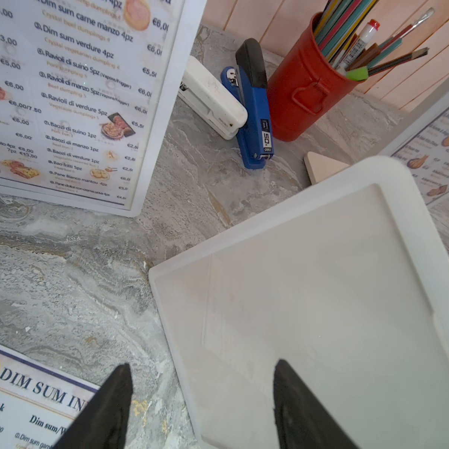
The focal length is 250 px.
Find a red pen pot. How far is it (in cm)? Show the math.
Pixel: (307, 86)
Opposite edges: (283, 59), (327, 110)
Apparent size = sqrt((327 - 283)^2 + (110 - 59)^2) = 67 px
Physical size ≈ 8.1 cm
Depth = focal length * physical size / apparent size = 250 * 8.1 / 67 = 30.2 cm
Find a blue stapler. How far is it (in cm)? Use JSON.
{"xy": [244, 80], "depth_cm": 33.0}
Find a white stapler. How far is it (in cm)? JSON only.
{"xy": [204, 94], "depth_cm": 30.7}
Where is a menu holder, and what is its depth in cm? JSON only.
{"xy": [32, 91], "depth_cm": 15.7}
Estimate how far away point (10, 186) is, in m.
0.222
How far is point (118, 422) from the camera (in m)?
0.080
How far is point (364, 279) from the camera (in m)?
0.114
